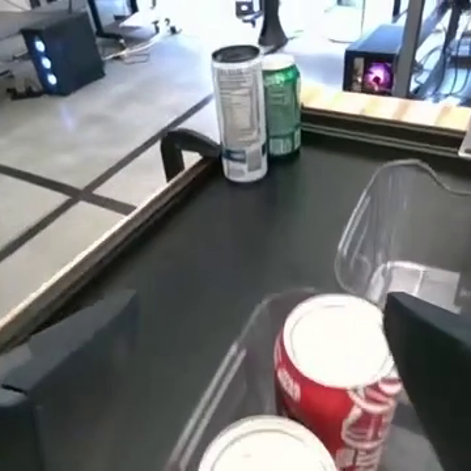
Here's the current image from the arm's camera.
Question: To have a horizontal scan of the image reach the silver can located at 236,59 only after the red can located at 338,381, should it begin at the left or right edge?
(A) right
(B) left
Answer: A

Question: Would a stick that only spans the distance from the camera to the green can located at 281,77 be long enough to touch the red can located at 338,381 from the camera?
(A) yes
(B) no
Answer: A

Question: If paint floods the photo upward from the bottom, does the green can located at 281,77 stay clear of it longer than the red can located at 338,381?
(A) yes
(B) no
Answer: A

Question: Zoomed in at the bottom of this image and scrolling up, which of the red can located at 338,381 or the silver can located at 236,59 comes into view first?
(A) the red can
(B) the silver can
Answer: A

